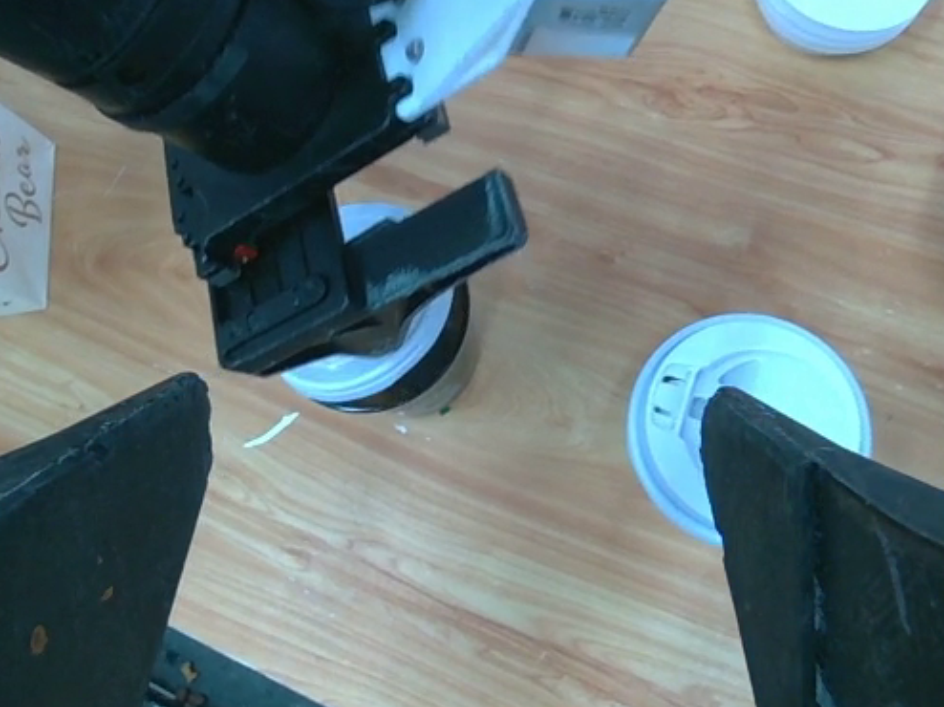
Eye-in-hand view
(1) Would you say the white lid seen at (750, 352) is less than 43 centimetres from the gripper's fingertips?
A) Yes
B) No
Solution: A)
